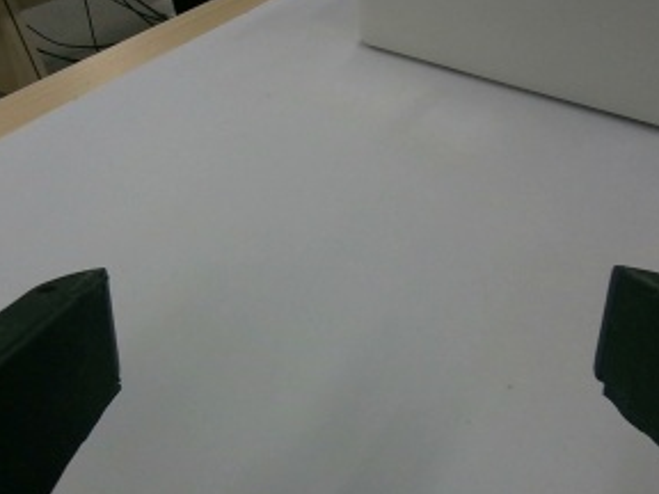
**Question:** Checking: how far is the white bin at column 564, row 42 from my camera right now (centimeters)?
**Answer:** 32.9 cm

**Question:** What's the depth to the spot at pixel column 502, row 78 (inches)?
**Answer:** 14.5 in

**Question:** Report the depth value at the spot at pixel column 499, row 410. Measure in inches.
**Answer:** 7.8 in

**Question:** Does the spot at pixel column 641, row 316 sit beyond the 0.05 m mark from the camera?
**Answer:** yep

